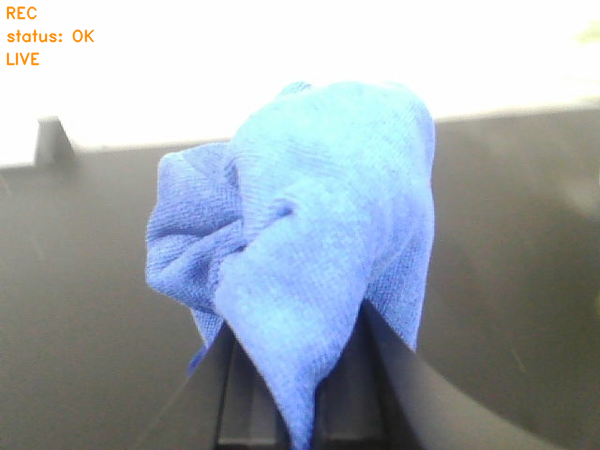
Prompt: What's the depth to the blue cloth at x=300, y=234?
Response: 9.3 cm.

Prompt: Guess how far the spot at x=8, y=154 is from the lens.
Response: 82.2 cm.

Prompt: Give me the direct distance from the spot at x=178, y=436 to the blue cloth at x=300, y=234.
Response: 4.2 cm.

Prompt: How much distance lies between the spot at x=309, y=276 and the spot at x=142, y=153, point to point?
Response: 84.3 cm.

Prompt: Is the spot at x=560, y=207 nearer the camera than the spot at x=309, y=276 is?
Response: No.

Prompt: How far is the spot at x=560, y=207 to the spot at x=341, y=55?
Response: 43.0 cm.

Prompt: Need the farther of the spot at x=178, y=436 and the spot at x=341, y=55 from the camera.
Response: The spot at x=341, y=55.

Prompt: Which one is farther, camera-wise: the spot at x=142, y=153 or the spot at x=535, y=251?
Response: The spot at x=142, y=153.

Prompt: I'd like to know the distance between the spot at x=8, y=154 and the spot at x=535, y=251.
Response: 85.1 cm.

